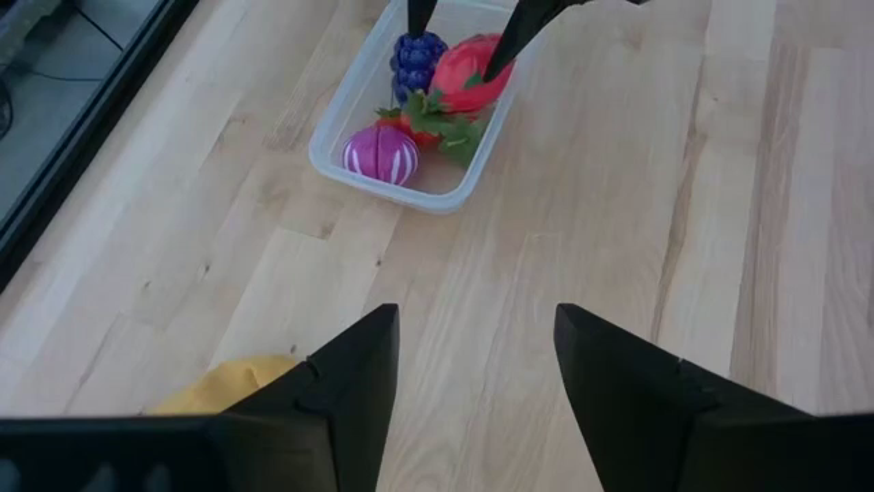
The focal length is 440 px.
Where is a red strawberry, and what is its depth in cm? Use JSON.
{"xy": [469, 94], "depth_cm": 30.6}
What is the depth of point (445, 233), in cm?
32.5
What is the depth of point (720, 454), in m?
0.053
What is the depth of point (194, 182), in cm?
37.6
